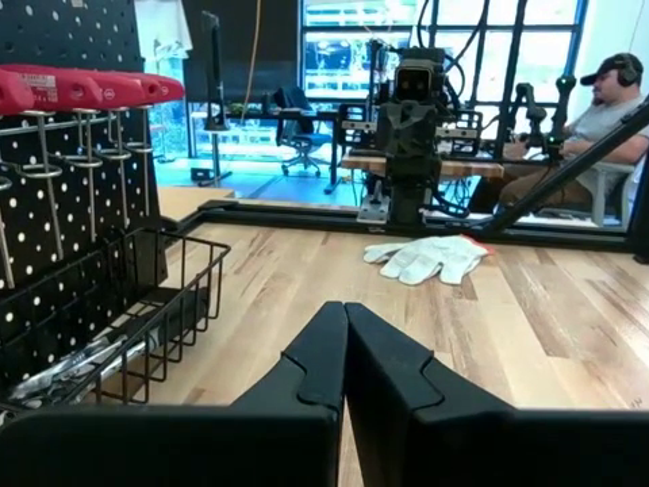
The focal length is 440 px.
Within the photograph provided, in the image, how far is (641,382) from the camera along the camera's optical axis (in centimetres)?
33.9

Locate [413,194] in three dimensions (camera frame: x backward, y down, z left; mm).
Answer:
(-648, -72, -128)

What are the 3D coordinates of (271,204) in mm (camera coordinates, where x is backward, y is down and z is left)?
(-687, -60, 85)

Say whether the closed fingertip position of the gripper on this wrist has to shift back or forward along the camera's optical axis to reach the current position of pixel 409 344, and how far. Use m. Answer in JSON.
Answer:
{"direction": "back", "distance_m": 0.029}

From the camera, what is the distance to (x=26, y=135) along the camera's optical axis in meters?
0.298

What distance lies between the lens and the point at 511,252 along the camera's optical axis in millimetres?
551

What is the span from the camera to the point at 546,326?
0.406 m

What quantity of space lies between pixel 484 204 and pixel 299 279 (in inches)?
15.81

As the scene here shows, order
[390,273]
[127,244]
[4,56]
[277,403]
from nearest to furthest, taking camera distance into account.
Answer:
[277,403] → [4,56] → [127,244] → [390,273]

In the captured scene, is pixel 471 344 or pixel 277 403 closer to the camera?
pixel 277 403

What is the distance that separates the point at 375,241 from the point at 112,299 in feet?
1.052

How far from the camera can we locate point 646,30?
3.061 meters

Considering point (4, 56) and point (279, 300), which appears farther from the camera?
point (279, 300)

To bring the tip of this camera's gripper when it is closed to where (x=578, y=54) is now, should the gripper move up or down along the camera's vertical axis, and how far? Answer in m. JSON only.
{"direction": "up", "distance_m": 1.422}

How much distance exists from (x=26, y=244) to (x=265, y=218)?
35.9cm

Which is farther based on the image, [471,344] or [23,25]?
[471,344]

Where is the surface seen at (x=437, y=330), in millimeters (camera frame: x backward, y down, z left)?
(-393, 77, -100)

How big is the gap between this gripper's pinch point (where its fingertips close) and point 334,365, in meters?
0.038

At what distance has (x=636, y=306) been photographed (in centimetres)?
44.2

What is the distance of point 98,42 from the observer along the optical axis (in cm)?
36.6

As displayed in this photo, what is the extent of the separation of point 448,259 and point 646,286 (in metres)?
0.206

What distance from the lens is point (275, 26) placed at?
137.37 inches

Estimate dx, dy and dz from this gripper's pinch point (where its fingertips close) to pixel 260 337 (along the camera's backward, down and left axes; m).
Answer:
(-0.257, 0.059, 0.059)

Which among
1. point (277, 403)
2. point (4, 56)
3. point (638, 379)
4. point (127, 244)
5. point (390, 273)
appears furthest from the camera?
point (390, 273)

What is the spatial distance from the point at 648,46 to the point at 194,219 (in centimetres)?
362.8

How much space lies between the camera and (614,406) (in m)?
0.315
